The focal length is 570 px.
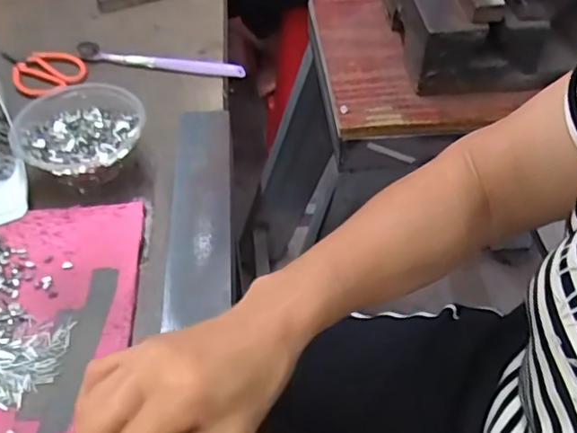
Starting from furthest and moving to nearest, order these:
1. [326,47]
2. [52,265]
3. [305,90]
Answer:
[305,90], [326,47], [52,265]

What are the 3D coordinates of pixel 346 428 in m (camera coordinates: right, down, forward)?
(0.057, 0.208, 0.554)

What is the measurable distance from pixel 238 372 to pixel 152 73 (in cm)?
41.6

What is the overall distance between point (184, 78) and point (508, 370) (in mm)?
416

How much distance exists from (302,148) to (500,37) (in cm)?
43.7

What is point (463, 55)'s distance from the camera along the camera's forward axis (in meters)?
0.601

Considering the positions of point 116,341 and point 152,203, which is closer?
point 116,341

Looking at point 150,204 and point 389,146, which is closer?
point 150,204

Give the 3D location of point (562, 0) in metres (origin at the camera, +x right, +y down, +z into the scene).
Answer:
(0.283, -0.223, 0.586)

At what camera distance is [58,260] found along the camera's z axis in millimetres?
426

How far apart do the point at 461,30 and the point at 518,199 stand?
0.854 ft

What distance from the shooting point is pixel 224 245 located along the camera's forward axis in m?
0.446

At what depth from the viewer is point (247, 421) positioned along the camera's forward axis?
0.291 m

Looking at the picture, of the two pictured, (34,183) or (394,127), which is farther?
(394,127)

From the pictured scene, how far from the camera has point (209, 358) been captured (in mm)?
282

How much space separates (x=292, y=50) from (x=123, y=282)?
112.2cm

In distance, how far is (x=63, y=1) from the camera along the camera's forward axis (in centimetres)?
71.0

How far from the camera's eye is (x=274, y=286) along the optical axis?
34.0cm

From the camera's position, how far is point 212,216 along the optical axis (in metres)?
0.462

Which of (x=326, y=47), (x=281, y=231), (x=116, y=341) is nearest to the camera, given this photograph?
(x=116, y=341)

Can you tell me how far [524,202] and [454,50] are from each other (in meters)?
0.261

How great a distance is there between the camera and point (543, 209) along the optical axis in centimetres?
39.8

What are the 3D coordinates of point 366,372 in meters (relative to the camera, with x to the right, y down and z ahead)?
(0.078, 0.156, 0.567)
